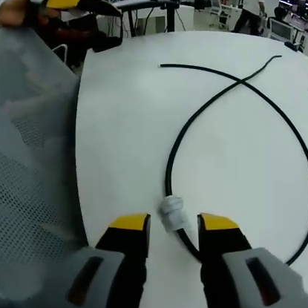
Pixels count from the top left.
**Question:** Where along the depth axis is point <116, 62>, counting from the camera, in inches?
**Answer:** 13.0

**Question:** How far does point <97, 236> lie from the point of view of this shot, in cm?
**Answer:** 13.9

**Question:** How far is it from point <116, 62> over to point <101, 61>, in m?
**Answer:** 0.058

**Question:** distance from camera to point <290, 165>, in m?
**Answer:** 0.154

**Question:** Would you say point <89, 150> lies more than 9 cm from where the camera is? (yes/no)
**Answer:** Yes.

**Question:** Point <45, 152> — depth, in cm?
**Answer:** 18.5

